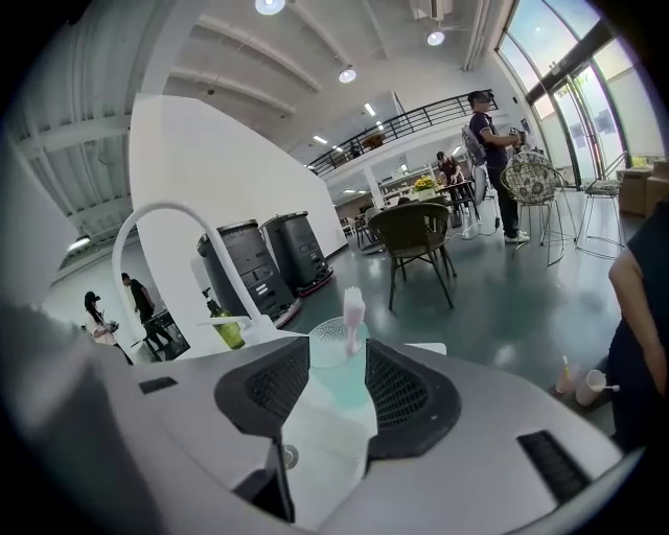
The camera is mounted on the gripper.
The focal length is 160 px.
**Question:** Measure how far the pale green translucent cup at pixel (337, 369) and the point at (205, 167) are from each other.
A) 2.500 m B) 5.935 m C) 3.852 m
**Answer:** A)

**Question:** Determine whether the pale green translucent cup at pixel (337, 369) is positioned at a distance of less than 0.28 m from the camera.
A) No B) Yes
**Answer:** B)

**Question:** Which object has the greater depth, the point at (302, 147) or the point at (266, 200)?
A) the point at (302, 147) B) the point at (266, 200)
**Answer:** A)

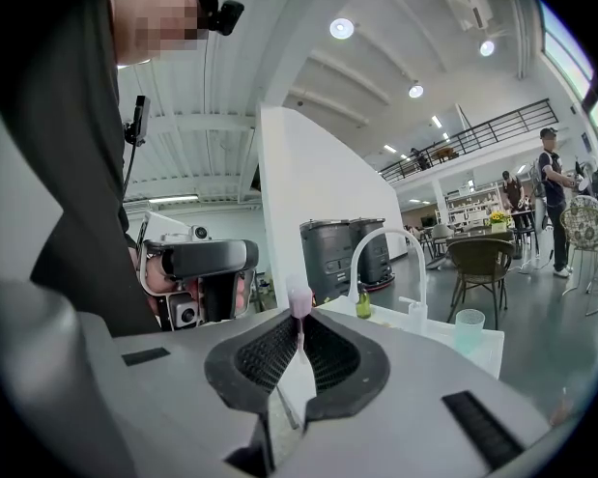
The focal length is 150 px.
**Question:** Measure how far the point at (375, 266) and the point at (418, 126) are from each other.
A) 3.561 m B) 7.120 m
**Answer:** B)

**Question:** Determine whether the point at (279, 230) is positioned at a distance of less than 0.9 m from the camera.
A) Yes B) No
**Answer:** B)

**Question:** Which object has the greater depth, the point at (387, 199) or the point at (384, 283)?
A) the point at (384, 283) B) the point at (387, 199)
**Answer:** B)

